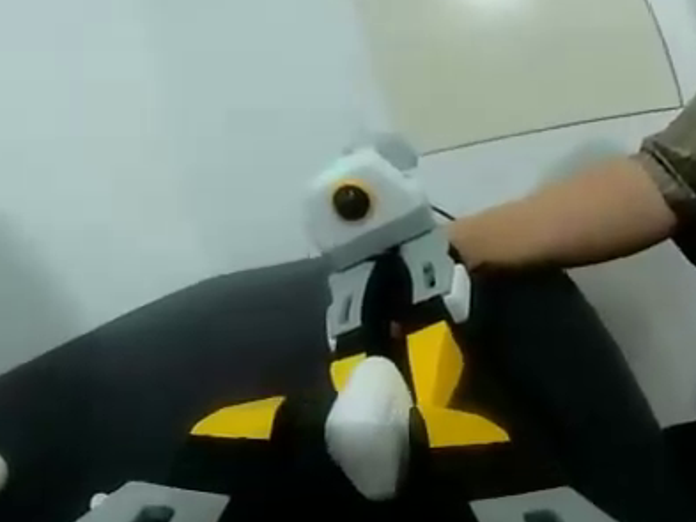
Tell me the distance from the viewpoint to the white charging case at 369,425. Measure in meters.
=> Roughly 0.100 m from the viewpoint.
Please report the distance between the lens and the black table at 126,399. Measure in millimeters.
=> I'd estimate 248 mm.
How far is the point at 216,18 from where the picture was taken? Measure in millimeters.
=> It's 681 mm away.
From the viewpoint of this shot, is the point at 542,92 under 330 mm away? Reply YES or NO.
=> NO.
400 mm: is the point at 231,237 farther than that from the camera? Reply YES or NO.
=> YES.
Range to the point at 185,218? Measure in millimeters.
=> 784 mm.
